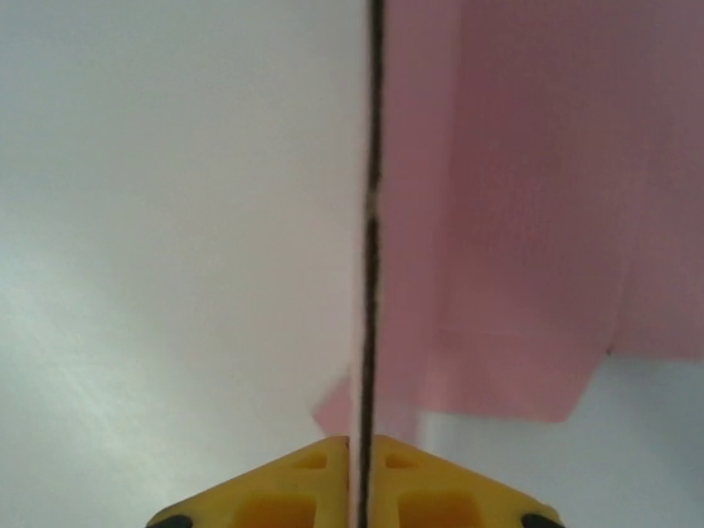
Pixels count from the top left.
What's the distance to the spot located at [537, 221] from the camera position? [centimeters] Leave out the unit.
20.2
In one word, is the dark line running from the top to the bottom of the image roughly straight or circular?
Straight
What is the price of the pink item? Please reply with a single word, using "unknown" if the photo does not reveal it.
Unknown
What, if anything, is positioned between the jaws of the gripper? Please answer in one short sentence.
The edge of a thin, upright panel is between the jaws.
